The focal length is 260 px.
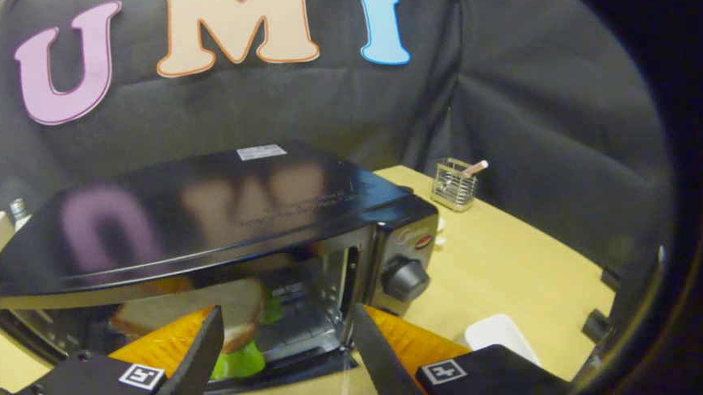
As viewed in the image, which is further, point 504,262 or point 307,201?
point 504,262

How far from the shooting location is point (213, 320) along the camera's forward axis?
0.356 ft

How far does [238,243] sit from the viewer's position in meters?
0.122

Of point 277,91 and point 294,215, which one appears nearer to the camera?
point 294,215

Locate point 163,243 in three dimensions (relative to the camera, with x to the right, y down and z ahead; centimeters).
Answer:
(-9.9, 2.8, 11.4)

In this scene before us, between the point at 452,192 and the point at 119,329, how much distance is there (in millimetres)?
606

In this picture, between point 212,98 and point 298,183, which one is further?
point 212,98

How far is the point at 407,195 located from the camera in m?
0.186

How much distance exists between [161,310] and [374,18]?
2.587ft

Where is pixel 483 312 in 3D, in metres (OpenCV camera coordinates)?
(0.180, 0.161, 0.279)

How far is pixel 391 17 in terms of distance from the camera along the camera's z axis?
22.35 inches

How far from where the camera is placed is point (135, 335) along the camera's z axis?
0.118 m

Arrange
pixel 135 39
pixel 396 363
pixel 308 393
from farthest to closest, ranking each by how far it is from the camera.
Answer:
1. pixel 135 39
2. pixel 308 393
3. pixel 396 363

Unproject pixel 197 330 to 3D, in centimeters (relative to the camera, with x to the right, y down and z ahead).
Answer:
(-6.8, 7.3, 9.3)

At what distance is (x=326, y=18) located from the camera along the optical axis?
0.491 metres

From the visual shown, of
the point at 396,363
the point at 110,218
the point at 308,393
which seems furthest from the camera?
the point at 308,393

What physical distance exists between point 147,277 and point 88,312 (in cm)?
17.3

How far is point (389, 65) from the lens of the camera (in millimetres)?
631

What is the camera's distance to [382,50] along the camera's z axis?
601 millimetres

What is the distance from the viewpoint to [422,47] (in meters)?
0.665

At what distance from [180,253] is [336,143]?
57.2 cm

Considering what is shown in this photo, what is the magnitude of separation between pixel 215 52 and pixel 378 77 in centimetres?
40.6

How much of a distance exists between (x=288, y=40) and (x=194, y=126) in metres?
0.299
